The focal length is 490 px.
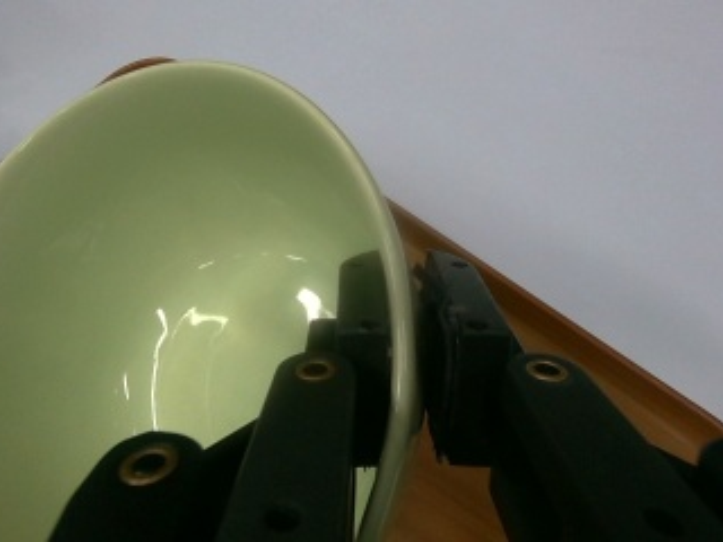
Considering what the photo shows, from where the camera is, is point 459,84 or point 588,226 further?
point 459,84

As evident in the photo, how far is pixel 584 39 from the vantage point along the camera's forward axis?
0.892 feet

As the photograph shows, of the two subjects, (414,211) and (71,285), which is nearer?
(71,285)

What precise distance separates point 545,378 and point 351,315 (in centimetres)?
3.2

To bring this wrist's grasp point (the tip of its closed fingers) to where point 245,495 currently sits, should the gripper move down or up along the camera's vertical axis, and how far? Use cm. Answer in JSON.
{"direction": "down", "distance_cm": 1.7}

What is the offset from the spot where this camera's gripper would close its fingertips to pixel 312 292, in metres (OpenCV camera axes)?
(-0.024, 0.001, 0.058)

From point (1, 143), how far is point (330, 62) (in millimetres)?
218

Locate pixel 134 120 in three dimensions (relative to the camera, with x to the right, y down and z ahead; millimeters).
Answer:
(-67, -44, 144)

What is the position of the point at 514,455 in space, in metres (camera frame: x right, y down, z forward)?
(0.020, 0.025, 0.065)

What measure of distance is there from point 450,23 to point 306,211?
7.83 inches

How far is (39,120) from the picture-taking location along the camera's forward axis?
313 millimetres

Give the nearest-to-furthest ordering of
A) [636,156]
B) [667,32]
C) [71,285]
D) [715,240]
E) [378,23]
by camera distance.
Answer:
1. [71,285]
2. [715,240]
3. [636,156]
4. [667,32]
5. [378,23]

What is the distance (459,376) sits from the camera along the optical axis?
0.075 metres

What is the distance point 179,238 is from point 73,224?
0.034 metres

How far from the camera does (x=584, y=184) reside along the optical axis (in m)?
0.231

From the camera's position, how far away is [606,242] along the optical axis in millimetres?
217

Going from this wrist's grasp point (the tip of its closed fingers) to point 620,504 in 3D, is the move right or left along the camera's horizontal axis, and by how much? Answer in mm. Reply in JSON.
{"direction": "right", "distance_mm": 18}

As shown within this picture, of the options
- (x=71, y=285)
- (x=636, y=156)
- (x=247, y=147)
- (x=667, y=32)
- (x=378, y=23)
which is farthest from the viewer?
(x=378, y=23)

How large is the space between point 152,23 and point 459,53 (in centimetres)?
21.8

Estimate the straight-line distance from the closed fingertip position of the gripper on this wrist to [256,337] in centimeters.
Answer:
7.8

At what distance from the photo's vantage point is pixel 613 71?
10.18 inches

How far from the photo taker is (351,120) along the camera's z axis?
0.272m

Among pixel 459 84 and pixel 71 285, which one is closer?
pixel 71 285

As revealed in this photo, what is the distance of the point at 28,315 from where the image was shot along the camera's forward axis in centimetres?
16.2

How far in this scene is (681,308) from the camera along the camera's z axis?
0.199m

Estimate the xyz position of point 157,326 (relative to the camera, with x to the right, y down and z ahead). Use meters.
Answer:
(-0.075, 0.020, 0.180)

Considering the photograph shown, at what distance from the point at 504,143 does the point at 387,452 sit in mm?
209
